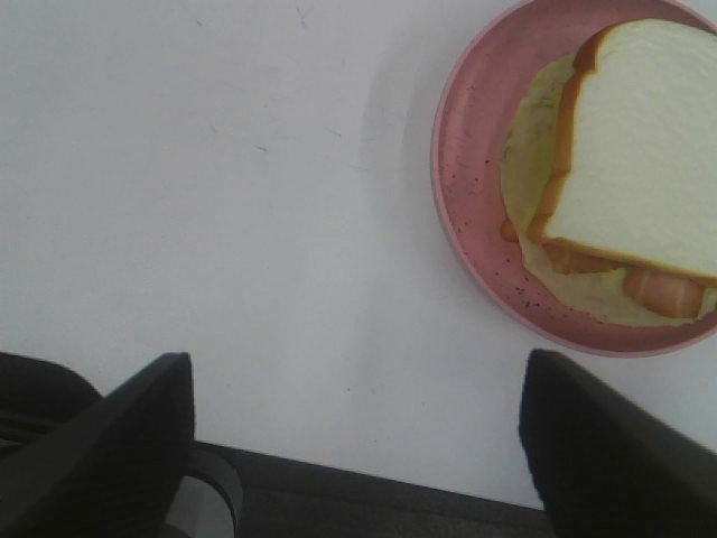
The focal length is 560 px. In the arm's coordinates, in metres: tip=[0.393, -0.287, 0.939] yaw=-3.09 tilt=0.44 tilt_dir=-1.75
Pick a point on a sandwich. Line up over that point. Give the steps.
Sandwich: pixel (638, 158)
Going straight down, the gripper lands at: (313, 323)
Error right in the picture ≈ 0.162 m
Error up in the picture ≈ 0.087 m
Picture right, in the arm's axes = (cos(yaw), sin(yaw)) = (cos(-3.09), sin(-3.09)) = (-0.999, -0.052)
Picture up, in the arm's axes = (-sin(yaw), cos(yaw)) = (0.052, -0.999)
Move = error right × picture right + error up × picture up = 0.162 × (-0.999, -0.052) + 0.087 × (0.052, -0.999) = (-0.157, -0.095) m
Goal = tip + move = (0.393, -0.287) + (-0.157, -0.095) = (0.236, -0.382) m
Length of the move = √((-0.157)² + (-0.095)²) = 0.184 m
Lined up to begin with (within 0.02 m)? 0.184 ≥ 0.02, so no
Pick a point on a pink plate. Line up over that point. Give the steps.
Pink plate: pixel (469, 213)
Going straight down, the gripper lands at: (313, 323)
Error right in the picture ≈ 0.088 m
Error up in the picture ≈ 0.064 m
Picture right, in the arm's axes = (cos(yaw), sin(yaw)) = (cos(-3.09), sin(-3.09)) = (-0.999, -0.052)
Picture up, in the arm's axes = (-sin(yaw), cos(yaw)) = (0.052, -0.999)
Move = error right × picture right + error up × picture up = 0.088 × (-0.999, -0.052) + 0.064 × (0.052, -0.999) = (-0.085, -0.069) m
Goal = tip + move = (0.393, -0.287) + (-0.085, -0.069) = (0.308, -0.356) m
Length of the move = √((-0.085)² + (-0.069)²) = 0.109 m
Lined up to begin with (within 0.02 m)? 0.109 ≥ 0.02, so no
